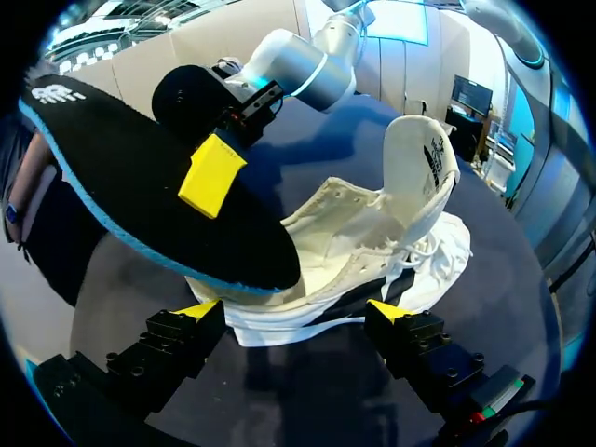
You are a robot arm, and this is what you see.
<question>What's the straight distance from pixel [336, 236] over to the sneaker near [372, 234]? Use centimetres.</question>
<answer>3.2</answer>
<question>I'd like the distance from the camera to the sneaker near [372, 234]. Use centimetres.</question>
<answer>15.7</answer>
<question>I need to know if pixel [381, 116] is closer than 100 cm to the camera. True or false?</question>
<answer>True</answer>
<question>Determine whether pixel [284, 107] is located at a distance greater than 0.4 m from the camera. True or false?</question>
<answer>True</answer>
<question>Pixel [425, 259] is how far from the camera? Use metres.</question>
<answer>0.135</answer>
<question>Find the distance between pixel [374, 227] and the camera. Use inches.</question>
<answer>6.1</answer>
